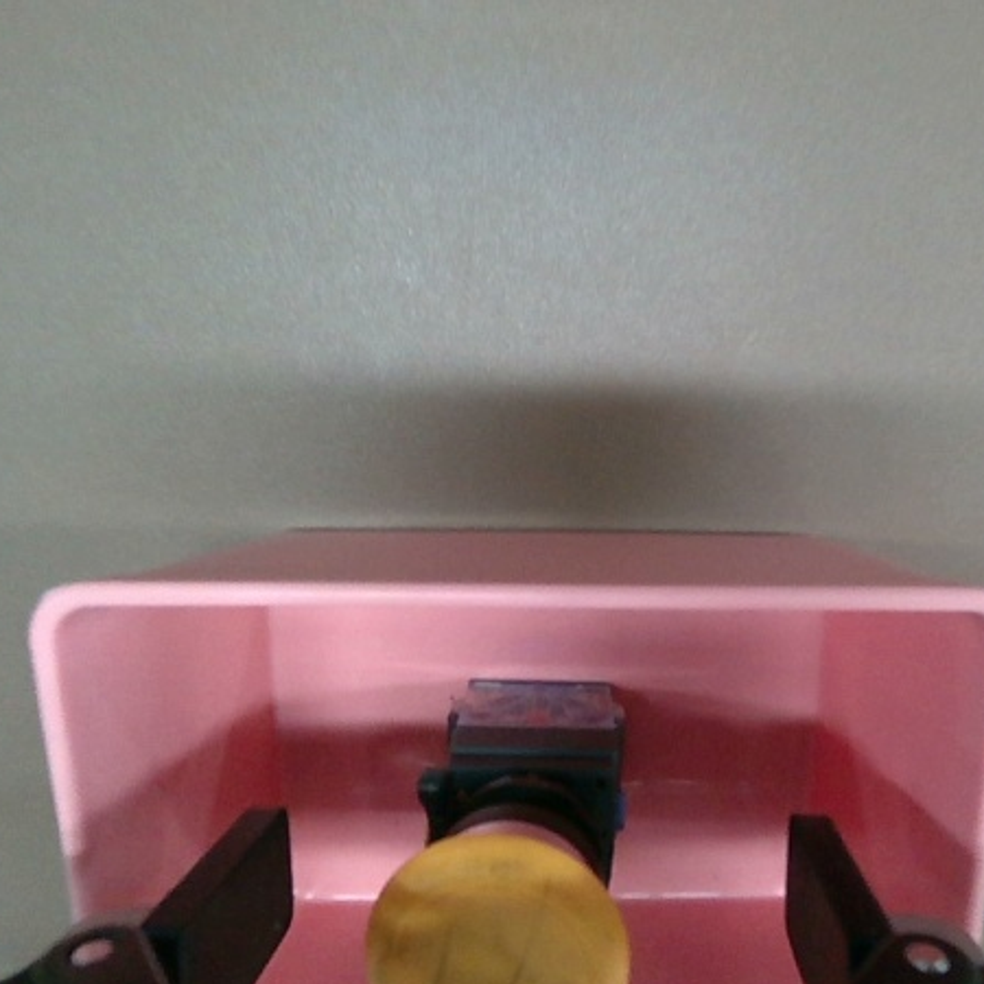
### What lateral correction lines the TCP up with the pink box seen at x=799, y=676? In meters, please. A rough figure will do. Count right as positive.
+0.06

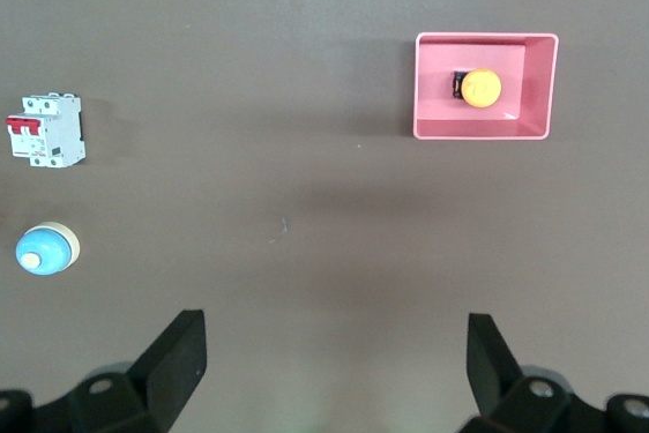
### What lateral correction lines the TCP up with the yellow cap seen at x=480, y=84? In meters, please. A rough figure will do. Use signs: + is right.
+0.12

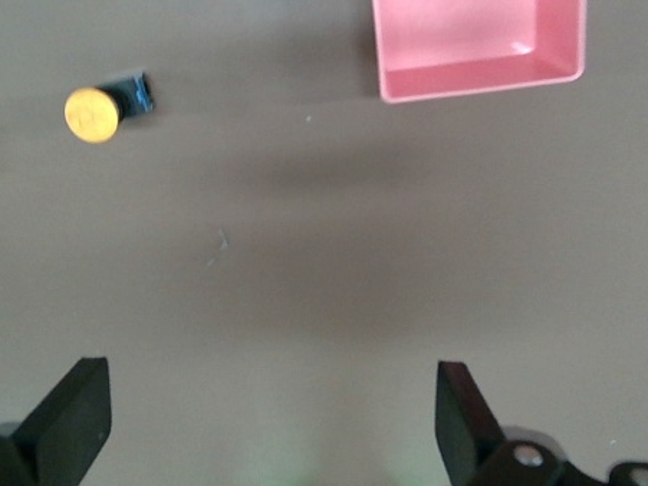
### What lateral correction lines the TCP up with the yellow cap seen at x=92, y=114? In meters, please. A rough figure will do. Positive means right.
-0.14

